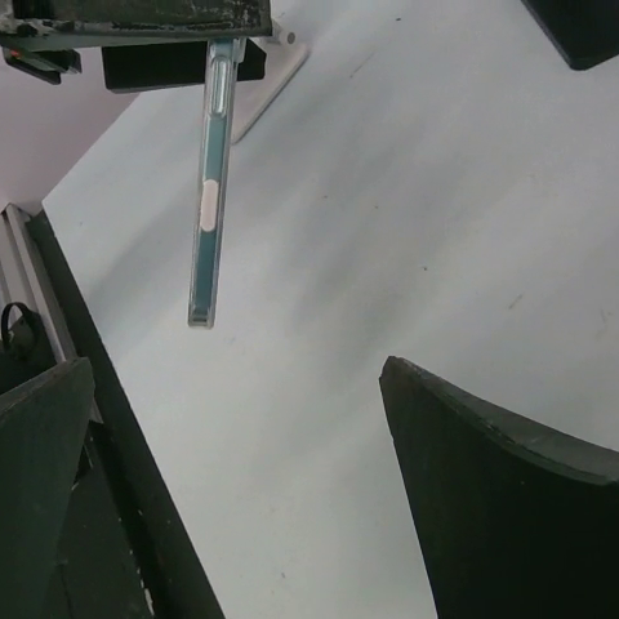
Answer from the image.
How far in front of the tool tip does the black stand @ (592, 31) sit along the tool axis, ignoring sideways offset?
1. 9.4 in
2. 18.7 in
1
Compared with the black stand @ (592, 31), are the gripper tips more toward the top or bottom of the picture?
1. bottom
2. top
1
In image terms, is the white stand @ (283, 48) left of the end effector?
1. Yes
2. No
2
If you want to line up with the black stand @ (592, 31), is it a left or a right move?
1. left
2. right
2
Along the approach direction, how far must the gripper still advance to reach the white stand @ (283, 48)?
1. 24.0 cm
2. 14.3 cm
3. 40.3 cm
3
